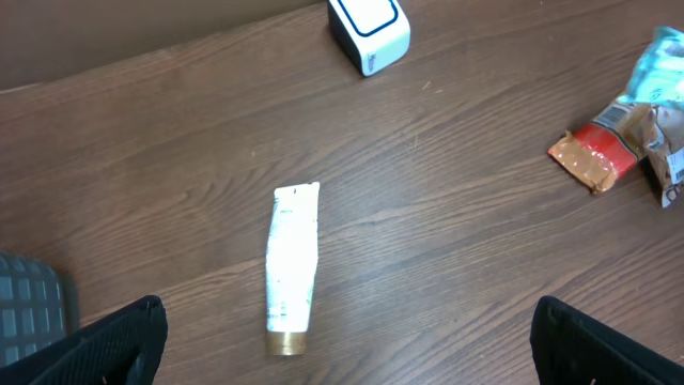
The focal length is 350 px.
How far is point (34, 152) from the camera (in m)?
0.521
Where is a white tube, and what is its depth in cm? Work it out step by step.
Pixel: (293, 235)
Edges: (290, 354), (293, 186)
Span in pixels = √((293 - 290)² + (354 - 186)²) = 168 px
Actual span ≈ 21.4 cm
Distance from the camera = focal length · actual span / span in pixels = 350 · 21.4 / 168 = 44.6 cm
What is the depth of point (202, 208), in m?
0.495
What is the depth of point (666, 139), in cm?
46.7
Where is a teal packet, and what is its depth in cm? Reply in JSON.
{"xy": [656, 81], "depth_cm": 36.6}
